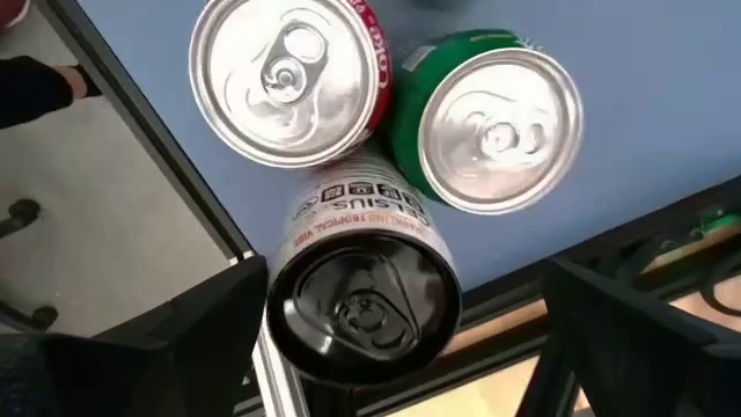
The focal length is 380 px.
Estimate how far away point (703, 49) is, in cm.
22.5
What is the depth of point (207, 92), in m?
0.099
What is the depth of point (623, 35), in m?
0.219
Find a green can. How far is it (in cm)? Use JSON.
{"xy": [484, 125], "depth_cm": 10.7}
